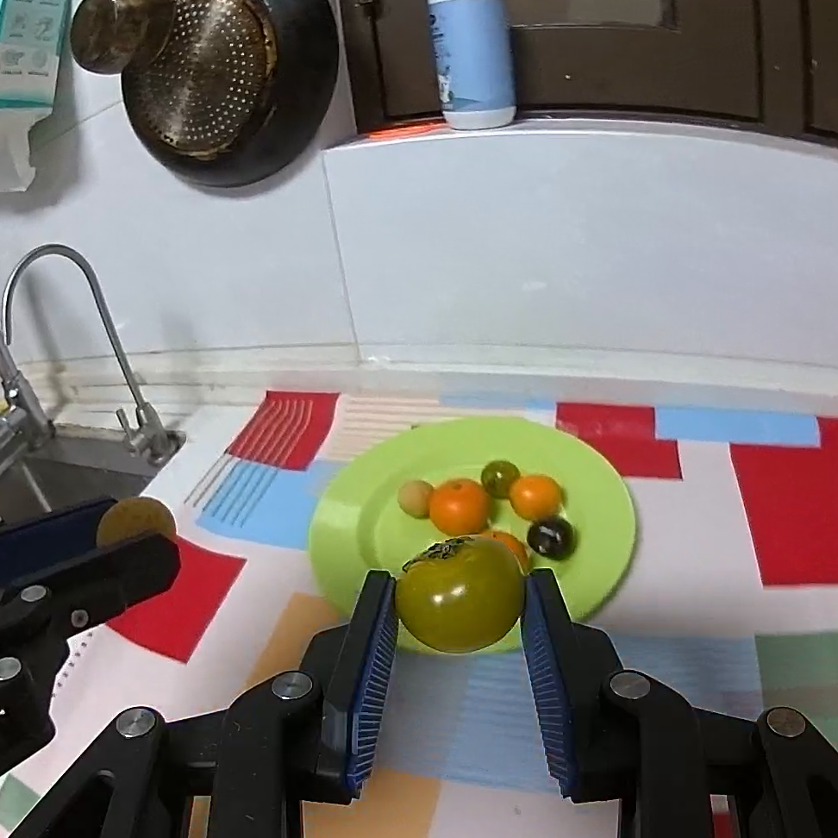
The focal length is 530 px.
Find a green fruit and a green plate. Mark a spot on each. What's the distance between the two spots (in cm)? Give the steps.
Green fruit: at (458, 594), depth ≈ 11.0 cm
Green plate: at (357, 532), depth ≈ 35.8 cm
Difference in the image plane ≈ 7.5 cm
Depth difference = 35.8 - 11.0 = 24.8 cm
Total distance = sqrt(difference in the image plane^2 + depth difference^2) = sqrt(7.5^2 + 24.8^2) = 25.9 cm
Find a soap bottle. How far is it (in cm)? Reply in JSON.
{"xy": [467, 6], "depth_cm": 29.1}
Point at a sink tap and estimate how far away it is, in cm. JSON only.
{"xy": [146, 438], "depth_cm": 48.0}
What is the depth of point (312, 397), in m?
0.502
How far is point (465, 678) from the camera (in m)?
0.273
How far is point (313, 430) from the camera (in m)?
0.477
